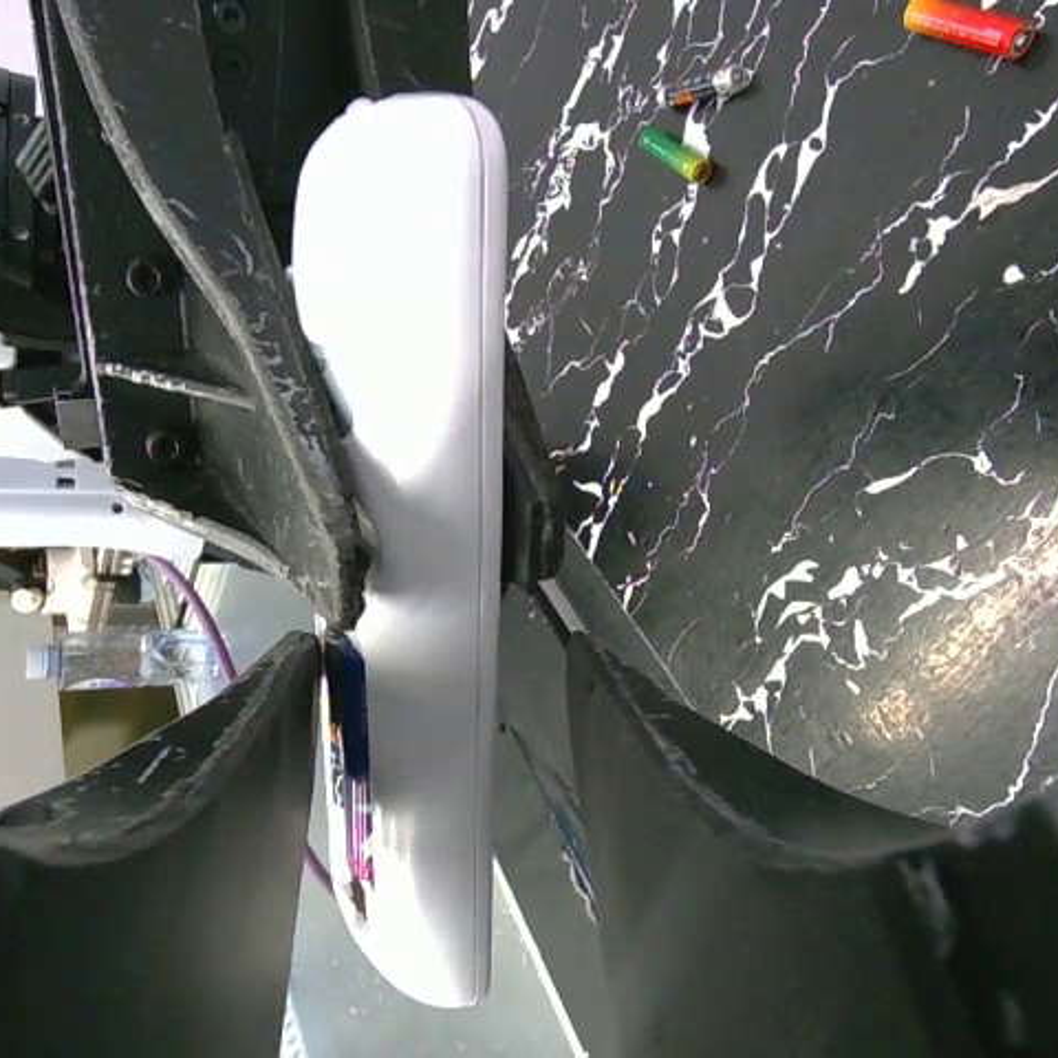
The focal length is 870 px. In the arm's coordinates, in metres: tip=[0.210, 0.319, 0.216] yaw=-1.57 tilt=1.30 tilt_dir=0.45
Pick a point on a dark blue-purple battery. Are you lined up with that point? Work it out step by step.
Dark blue-purple battery: pixel (351, 772)
Where the gripper would land if lowered vertically: (1025, 663)
Error right in the image: about 0.001 m
Error up in the image: about -0.020 m
Image right, in the arm's axes = (cos(yaw), sin(yaw)) = (cos(-1.57), sin(-1.57)) = (0.001, -1.000)
Image up, in the arm's axes = (-sin(yaw), cos(yaw)) = (1.000, 0.001)
Move = error right * image right + error up * image up = 0.001 * (0.001, -1.000) + (-0.020) * (1.000, 0.001) = (-0.020, -0.001) m
Target = tip + move = (0.210, 0.319) + (-0.020, -0.001) = (0.190, 0.318) m
Length of the move = sqrt((-0.020)^2 + (-0.001)^2) = 0.02002 m
Lined up (within 0.02 m)? 0.02002 >= 0.02, so no
